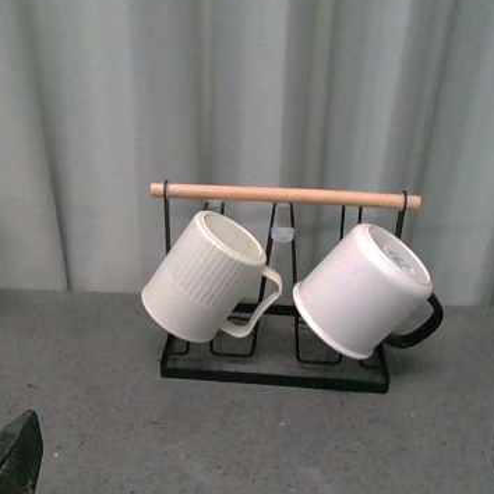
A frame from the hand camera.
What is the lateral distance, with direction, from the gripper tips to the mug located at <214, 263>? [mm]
left: 8

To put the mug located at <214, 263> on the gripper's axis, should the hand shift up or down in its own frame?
down

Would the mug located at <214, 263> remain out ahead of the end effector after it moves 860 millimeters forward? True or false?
false

